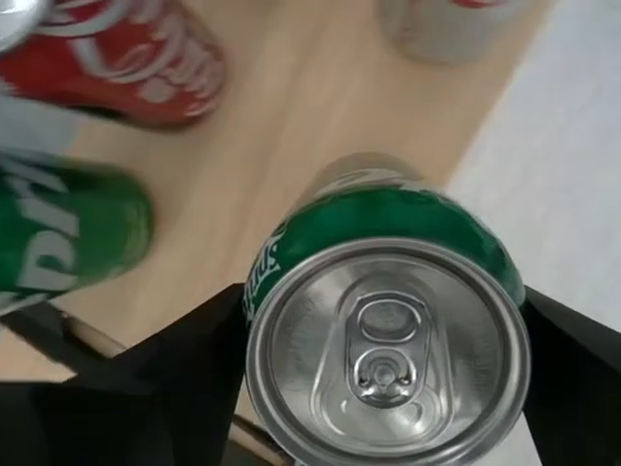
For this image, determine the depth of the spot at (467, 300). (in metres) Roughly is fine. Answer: About 0.08m.
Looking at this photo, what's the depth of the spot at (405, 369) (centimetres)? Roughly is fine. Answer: About 8cm.
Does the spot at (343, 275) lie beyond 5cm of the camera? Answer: Yes.
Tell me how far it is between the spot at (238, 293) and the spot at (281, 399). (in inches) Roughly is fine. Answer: About 1in.
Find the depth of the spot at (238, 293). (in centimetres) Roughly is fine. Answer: About 10cm.
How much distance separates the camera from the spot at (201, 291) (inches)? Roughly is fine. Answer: About 9in.
